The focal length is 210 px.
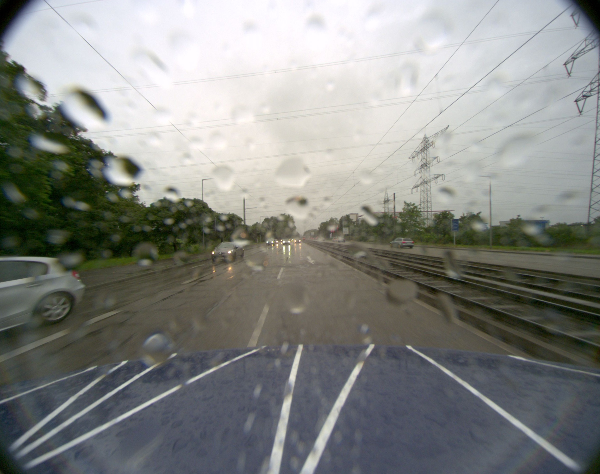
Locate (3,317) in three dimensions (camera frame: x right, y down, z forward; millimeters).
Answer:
(-4944, 1299, 3503)

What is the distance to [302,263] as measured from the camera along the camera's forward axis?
1360 cm

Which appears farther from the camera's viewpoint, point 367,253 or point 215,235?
point 215,235

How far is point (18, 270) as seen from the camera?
3.90 metres

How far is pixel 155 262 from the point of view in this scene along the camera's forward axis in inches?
611

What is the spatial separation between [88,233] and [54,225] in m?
1.58

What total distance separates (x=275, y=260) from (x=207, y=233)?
16.4 metres

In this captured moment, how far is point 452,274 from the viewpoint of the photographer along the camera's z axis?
9.34 meters

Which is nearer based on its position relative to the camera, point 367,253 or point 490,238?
point 367,253

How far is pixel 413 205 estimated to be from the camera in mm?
45212

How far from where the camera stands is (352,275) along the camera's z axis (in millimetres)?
9210

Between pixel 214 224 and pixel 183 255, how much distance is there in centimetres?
548

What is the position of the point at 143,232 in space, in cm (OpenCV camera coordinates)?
(-1410, -65, 1887)

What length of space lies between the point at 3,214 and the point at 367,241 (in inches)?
2578

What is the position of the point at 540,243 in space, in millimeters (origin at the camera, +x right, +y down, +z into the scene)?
(25855, 492, 22786)

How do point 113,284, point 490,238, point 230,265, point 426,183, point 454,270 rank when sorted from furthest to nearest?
point 426,183 → point 490,238 → point 230,265 → point 454,270 → point 113,284

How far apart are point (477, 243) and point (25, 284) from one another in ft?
129

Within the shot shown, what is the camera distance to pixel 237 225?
1297 inches

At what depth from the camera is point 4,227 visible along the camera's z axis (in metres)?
11.7

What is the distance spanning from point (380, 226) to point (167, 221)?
152ft

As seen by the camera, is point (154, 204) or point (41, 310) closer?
point (41, 310)

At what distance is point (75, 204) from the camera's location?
14.9 meters

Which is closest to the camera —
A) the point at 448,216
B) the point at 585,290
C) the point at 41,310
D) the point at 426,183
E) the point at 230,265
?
the point at 41,310
